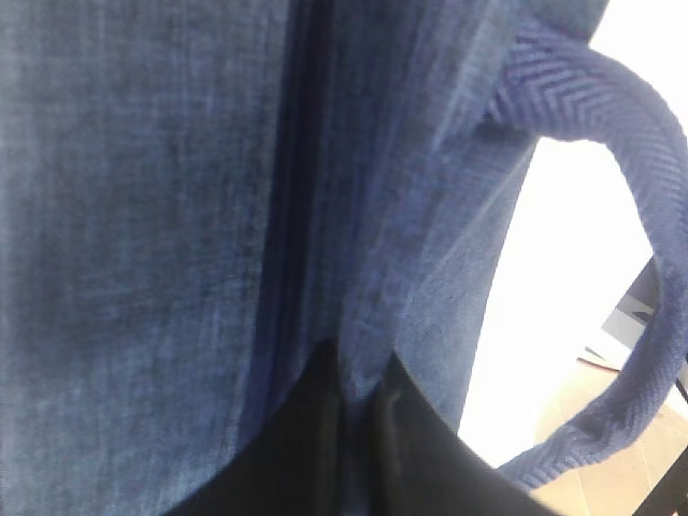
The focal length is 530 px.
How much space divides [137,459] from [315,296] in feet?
0.168

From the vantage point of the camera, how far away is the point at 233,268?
0.342 feet

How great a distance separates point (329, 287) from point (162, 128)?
0.140 ft

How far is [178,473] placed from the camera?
12.1 centimetres

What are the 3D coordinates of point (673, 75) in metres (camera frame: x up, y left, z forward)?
(0.076, -0.151, 0.245)

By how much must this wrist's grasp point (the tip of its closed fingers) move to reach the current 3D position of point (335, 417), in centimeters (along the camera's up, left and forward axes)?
(0.6, 0.4, -3.1)

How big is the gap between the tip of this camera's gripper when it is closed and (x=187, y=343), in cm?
4.0

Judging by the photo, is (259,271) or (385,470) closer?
(385,470)

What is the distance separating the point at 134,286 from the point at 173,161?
2.4 centimetres

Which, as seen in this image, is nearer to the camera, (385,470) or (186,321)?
(385,470)

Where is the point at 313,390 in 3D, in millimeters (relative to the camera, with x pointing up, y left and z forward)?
(-26, 5, 93)

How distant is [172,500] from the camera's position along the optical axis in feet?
0.402

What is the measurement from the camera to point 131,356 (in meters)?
0.101

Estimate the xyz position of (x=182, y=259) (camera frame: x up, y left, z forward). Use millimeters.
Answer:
(-3, 30, 97)

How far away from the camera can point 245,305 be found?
110 mm

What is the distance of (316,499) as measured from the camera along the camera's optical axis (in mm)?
64

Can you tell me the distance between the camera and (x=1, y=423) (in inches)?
3.55

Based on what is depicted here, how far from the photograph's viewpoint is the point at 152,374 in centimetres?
10.5

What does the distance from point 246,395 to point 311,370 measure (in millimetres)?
26

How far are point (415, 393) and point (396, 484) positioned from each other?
0.090 feet

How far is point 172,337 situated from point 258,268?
0.021 metres

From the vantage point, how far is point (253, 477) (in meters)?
0.069

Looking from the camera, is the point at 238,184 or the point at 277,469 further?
the point at 238,184
